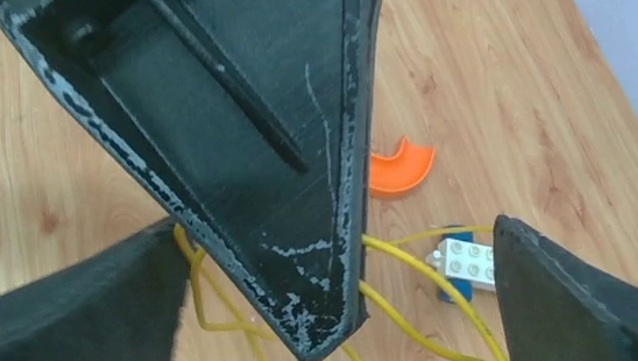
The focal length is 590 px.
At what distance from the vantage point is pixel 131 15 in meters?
0.11

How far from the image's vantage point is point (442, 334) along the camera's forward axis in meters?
0.47

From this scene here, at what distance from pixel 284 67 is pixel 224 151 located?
1.9cm

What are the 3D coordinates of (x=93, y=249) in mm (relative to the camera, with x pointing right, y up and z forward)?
(-162, -50, 438)

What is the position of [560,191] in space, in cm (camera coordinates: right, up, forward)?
(23.7, -1.1, 55.6)

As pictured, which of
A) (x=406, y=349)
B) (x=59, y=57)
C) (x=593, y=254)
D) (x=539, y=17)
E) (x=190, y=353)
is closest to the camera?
(x=59, y=57)

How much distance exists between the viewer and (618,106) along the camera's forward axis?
0.62 metres

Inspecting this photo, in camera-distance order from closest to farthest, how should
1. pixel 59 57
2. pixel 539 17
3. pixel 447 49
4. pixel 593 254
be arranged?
pixel 59 57, pixel 593 254, pixel 447 49, pixel 539 17

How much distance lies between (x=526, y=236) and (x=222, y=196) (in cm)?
6.1

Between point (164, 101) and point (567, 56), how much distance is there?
61.7 cm

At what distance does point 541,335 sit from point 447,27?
1.784ft

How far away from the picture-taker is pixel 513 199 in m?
0.54

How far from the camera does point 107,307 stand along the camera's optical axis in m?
0.10

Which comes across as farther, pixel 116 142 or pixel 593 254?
pixel 593 254

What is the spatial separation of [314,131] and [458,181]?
44.5 cm

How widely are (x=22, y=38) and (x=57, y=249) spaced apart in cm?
36.7

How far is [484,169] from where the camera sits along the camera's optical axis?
0.55m

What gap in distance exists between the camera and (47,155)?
1.494 feet

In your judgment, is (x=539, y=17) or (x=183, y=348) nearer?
(x=183, y=348)

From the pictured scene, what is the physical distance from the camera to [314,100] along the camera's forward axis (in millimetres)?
107

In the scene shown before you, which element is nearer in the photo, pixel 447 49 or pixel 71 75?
pixel 71 75

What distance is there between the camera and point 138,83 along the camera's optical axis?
111 millimetres

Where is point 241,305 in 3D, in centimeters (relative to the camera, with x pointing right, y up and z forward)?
(-5.6, -9.3, 44.7)
